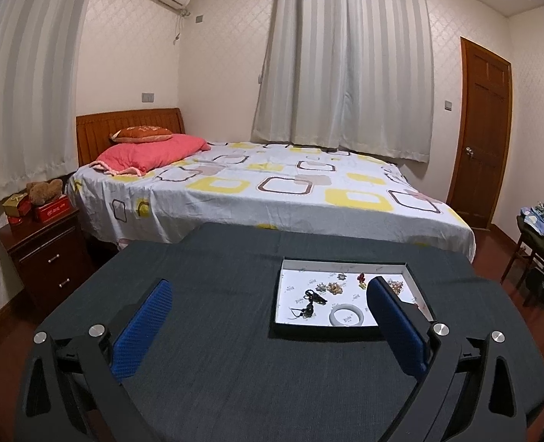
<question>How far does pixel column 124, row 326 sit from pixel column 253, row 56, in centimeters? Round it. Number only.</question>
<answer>239</answer>
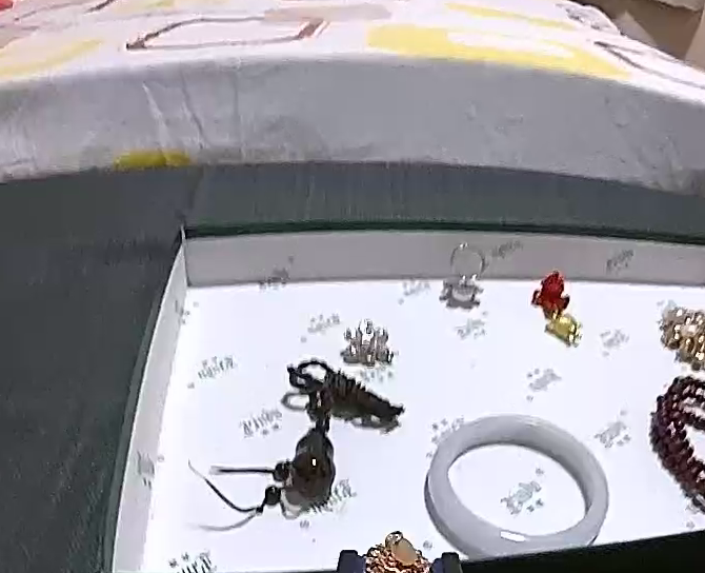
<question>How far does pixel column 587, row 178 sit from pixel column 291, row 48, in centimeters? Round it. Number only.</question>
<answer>30</answer>
